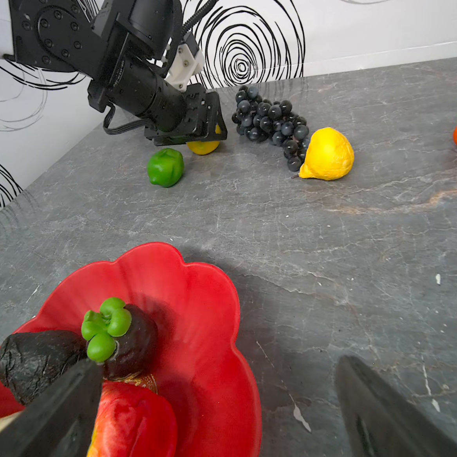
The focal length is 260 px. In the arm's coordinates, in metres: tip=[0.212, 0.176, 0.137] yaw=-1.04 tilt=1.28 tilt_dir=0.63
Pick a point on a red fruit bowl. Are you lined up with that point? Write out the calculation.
Red fruit bowl: at (199, 297)
Spot straight below the gripper: (261, 420)
Offset right in the image ≈ -0.048 m
Offset up in the image ≈ 0.093 m
Image right, in the arm's axes = (cos(yaw), sin(yaw)) = (cos(-1.04), sin(-1.04)) = (0.506, -0.862)
Image up, in the arm's axes = (-sin(yaw), cos(yaw)) = (0.862, 0.506)
Move = offset right × image right + offset up × image up = -0.048 × (0.506, -0.862) + 0.093 × (0.862, 0.506) = (0.056, 0.088) m
Goal = tip + move = (0.212, 0.176) + (0.056, 0.088) = (0.268, 0.264) m
Distance to move = √(0.056² + 0.088²) = 0.104 m
Lined up (within 0.02 m)? 0.104 ≥ 0.02, so no
